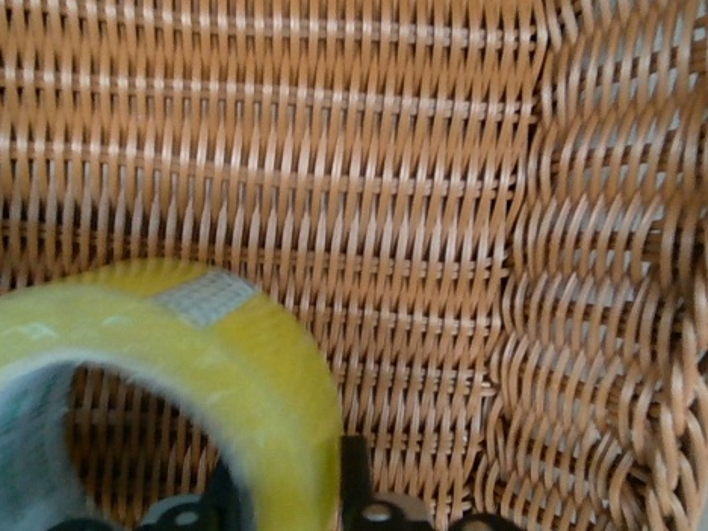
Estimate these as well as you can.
What distance is pixel (5, 428) from the camera at?
1. 3.0 in 2. 10.6 in 3. 5.7 in
Answer: 3
Find the depth of pixel (100, 498).
1. 2.8 in 2. 4.6 in 3. 7.8 in
Answer: 3
Checking: how far is pixel (83, 118) from pixel (306, 96)?
1. 11.8 in 2. 5.6 in 3. 24.7 in 4. 2.7 in
Answer: 4
From this vantage point, how far off is pixel (469, 294)?
1. 16.1 in 2. 7.6 in
Answer: 2
Give me the range from the camera to pixel (332, 77).
1. 5.0 in 2. 2.5 in 3. 7.0 in 4. 3.5 in
Answer: 3
